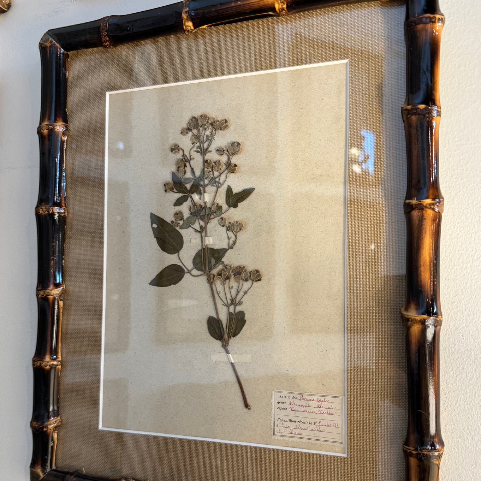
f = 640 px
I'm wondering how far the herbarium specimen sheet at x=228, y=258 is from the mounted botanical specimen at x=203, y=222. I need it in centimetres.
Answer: The distance is about 5.3 centimetres.
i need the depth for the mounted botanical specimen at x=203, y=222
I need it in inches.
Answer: It's 29.3 inches away.
